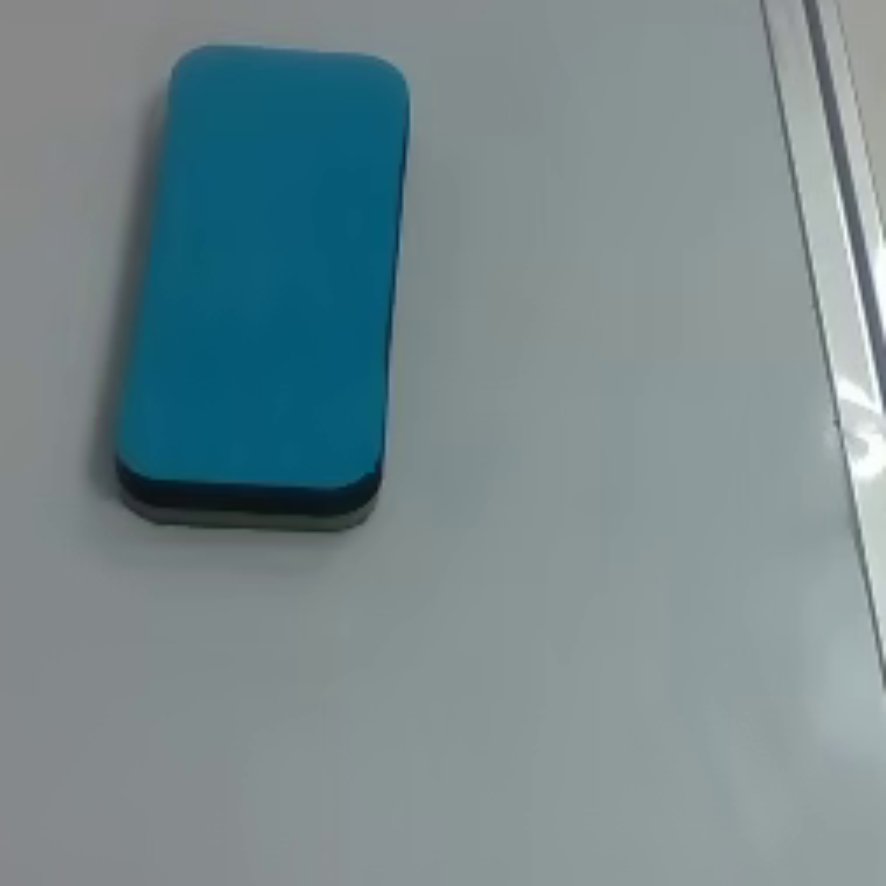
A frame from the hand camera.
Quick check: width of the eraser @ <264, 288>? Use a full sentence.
Edge to edge, the eraser @ <264, 288> spans 5.4 cm.
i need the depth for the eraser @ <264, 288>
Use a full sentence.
The camera sees the eraser @ <264, 288> at a depth of 44.0 cm.
